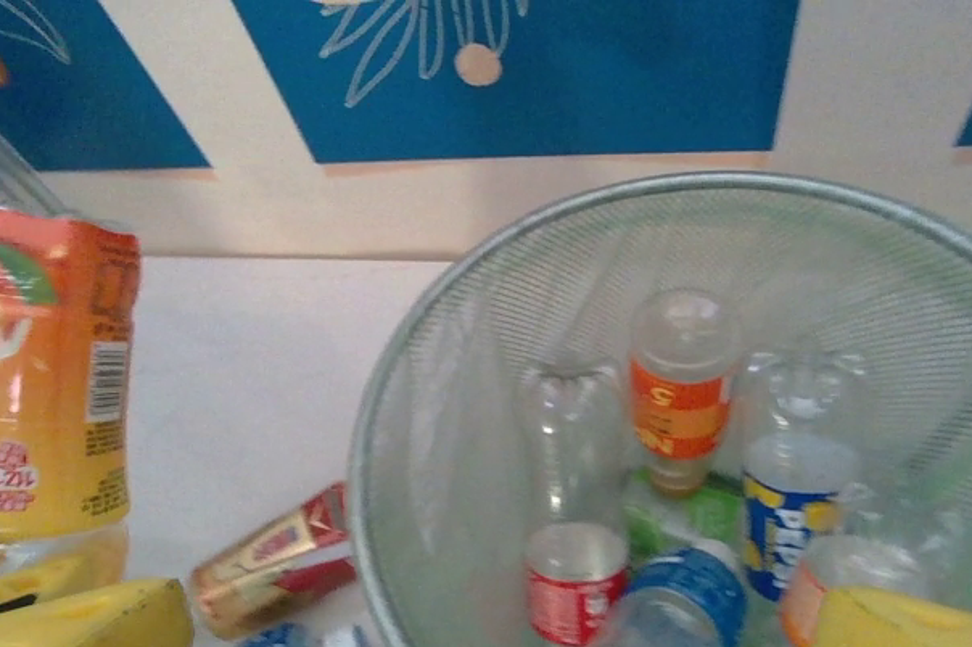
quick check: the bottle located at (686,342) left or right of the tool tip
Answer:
right
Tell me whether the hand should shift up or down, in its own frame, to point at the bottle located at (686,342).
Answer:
down
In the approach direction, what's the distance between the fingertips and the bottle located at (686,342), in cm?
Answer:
22.3 centimeters
